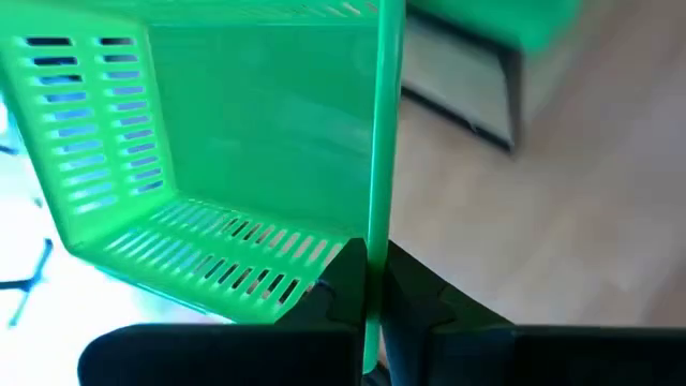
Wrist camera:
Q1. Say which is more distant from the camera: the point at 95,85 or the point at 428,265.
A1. The point at 428,265

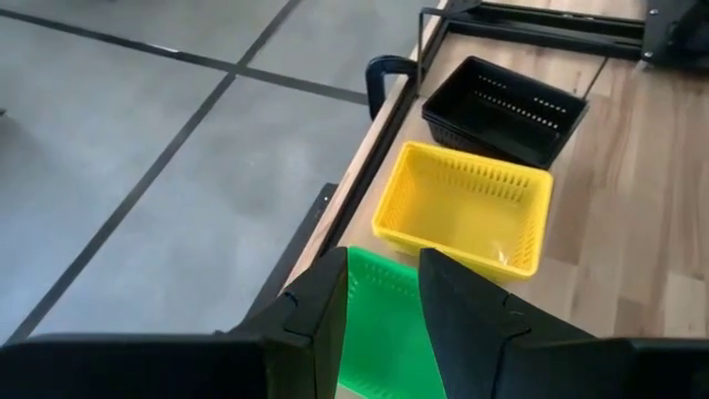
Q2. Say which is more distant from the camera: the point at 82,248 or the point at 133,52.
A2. The point at 133,52

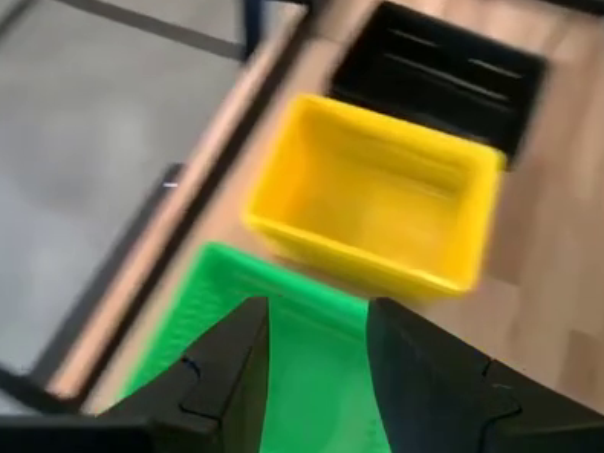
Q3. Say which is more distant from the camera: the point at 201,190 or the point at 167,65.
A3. The point at 167,65

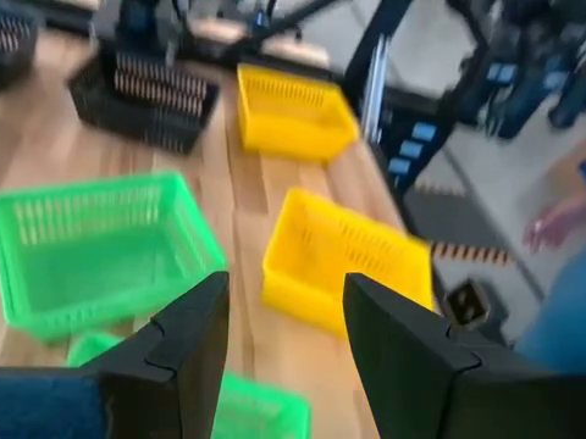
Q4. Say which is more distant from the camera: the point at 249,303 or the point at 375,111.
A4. The point at 375,111

